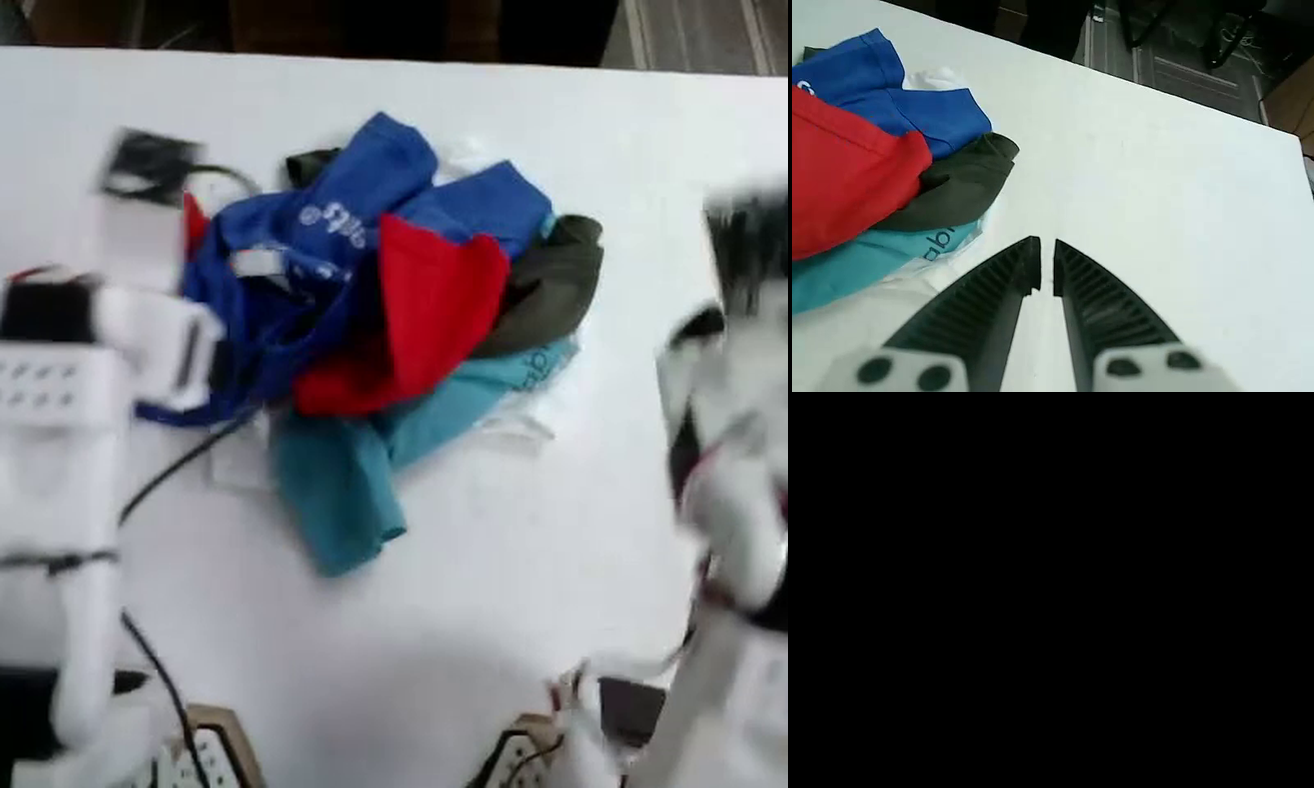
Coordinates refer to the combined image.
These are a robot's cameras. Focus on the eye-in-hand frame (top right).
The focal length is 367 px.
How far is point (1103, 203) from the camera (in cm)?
41.2
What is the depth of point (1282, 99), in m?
1.70
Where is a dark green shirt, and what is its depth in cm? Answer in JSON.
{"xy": [956, 188], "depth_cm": 28.0}
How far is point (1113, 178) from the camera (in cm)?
43.1
